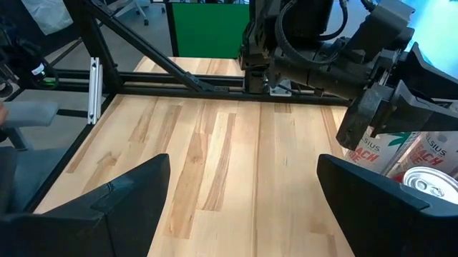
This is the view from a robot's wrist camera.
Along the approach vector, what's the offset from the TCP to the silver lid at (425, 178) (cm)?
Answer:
9.8 centimeters more.
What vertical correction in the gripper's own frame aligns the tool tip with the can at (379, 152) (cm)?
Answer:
It's 7.5 centimeters down.
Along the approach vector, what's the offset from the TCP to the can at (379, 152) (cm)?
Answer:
15.9 centimeters more.
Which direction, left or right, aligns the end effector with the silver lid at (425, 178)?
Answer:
The answer is right.
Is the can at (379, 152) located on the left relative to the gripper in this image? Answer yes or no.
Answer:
no
